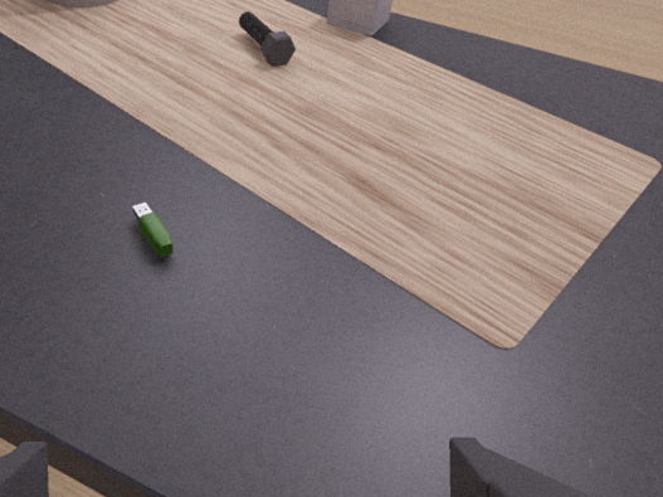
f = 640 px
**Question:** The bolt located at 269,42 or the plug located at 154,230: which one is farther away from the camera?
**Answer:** I'd go with the bolt.

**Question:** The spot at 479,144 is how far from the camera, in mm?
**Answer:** Roughly 480 mm.

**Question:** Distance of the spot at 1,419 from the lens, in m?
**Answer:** It's roughly 0.268 m from the lens.

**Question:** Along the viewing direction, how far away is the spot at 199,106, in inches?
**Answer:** Somewhere near 18.4 in.

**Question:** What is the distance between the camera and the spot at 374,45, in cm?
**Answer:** Estimated at 58.2 cm.

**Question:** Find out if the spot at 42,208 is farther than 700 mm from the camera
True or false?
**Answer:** False

